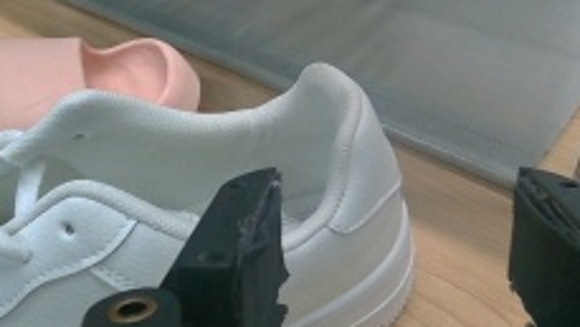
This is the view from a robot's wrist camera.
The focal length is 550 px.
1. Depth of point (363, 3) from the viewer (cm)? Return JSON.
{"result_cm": 42.9}
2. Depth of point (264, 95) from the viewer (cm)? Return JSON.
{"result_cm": 36.3}
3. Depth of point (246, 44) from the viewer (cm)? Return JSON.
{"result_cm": 40.7}
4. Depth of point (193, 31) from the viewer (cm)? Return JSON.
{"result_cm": 43.1}
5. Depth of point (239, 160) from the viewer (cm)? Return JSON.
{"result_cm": 22.9}
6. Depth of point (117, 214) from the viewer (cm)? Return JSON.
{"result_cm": 16.3}
